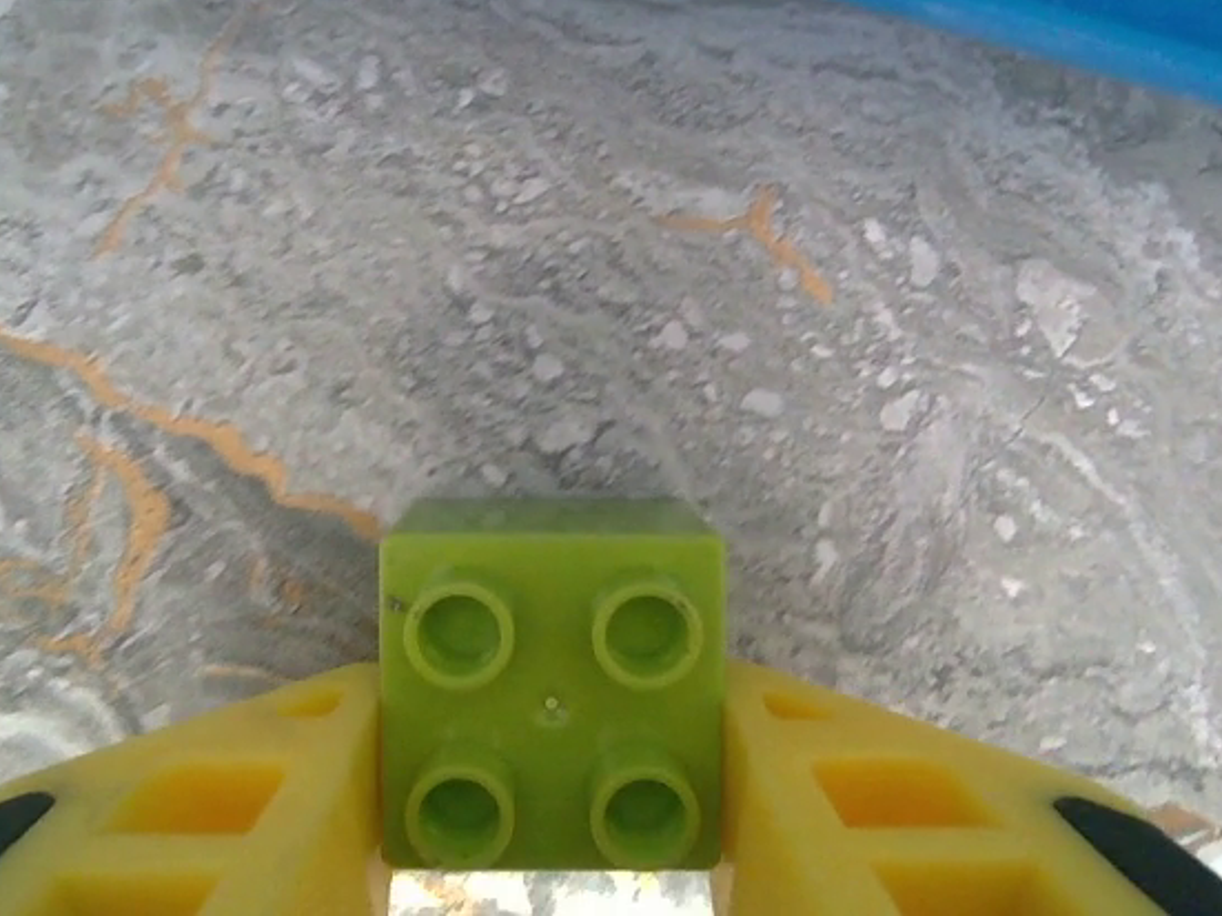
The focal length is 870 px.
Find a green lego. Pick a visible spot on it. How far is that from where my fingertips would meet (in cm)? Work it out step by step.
Where the fingertips would meet: pixel (548, 712), depth: about 9.3 cm
Green lego: pixel (553, 637), depth: about 8.0 cm
Forward = object depth - fingertip depth = 8.0 - 9.3 = -1.3 cm
Right of the fingertips: about 0.0 cm
Down from the fingertips: about -1.2 cm
Total distance = sqrt(forward^2 + right^2 + down^2) = sqrt((-1.3)^2 + 0.0^2 + (-1.2)^2) = 1.8 cm
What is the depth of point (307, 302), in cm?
9.7
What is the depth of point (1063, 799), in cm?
6.2
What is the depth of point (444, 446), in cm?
9.8
